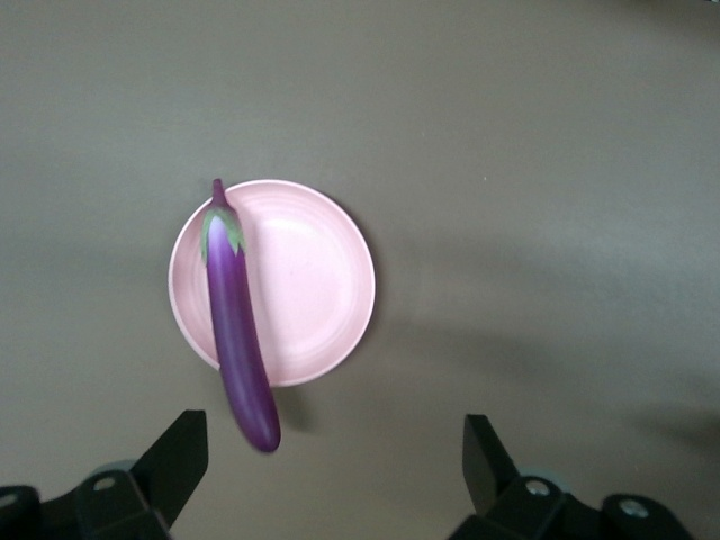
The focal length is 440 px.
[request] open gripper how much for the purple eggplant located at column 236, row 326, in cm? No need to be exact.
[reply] About 4 centimetres across.
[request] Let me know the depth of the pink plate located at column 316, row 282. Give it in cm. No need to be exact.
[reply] About 43 centimetres from the camera.
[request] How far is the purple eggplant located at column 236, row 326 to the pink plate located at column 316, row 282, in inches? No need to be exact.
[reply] About 3 inches.
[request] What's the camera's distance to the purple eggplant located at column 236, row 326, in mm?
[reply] Looks like 388 millimetres.
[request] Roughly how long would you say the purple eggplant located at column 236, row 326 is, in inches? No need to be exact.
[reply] I make the purple eggplant located at column 236, row 326 about 9 inches.
